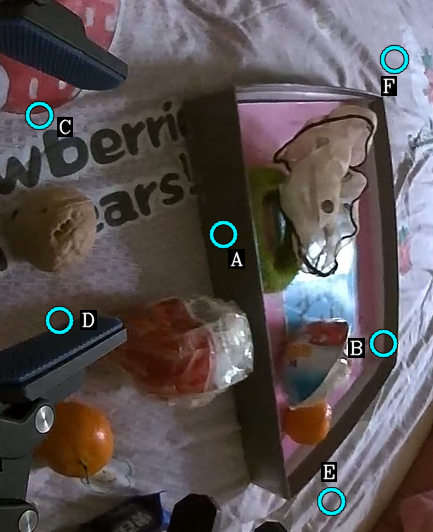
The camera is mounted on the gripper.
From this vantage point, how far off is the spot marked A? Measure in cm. 20.5
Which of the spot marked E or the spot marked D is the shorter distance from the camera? spot marked D
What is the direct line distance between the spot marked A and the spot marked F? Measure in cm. 37.4
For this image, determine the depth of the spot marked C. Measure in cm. 13.8
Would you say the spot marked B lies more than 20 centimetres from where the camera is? yes
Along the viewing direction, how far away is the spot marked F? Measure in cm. 39.0
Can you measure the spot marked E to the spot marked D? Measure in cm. 42.4
